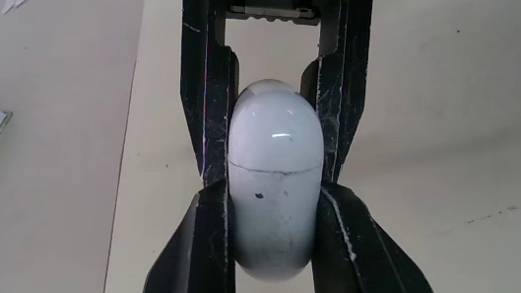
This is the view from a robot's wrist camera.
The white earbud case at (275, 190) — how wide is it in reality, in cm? 1.9 cm
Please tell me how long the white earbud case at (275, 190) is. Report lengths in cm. 4.4 cm
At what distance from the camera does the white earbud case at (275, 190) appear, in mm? 76 mm
